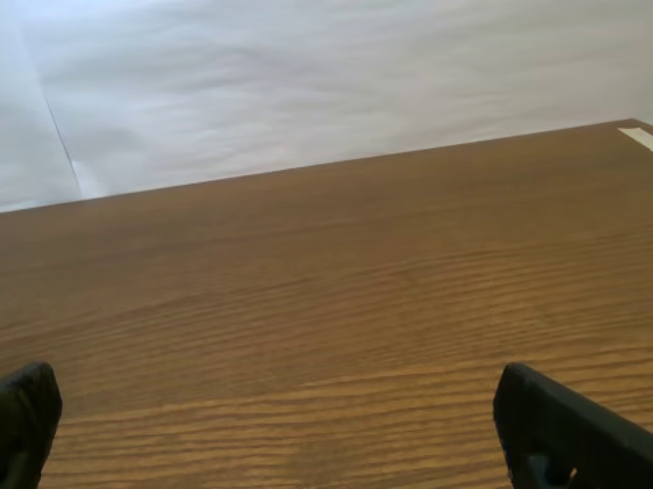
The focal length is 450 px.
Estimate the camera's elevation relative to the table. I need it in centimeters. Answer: approximately 25.7 centimetres
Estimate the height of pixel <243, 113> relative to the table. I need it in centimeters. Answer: approximately 8.9 centimetres
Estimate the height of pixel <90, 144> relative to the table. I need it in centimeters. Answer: approximately 7.8 centimetres
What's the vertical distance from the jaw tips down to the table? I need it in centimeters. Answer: approximately 17.8 centimetres
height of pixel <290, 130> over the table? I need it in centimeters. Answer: approximately 5.6 centimetres
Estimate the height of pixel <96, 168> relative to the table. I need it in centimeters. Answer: approximately 4.3 centimetres
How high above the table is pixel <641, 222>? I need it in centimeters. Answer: approximately 0.0 centimetres
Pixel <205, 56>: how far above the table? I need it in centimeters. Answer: approximately 16.7 centimetres
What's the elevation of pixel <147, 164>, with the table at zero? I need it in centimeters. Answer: approximately 3.8 centimetres
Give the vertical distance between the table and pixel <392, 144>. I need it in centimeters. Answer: approximately 1.6 centimetres
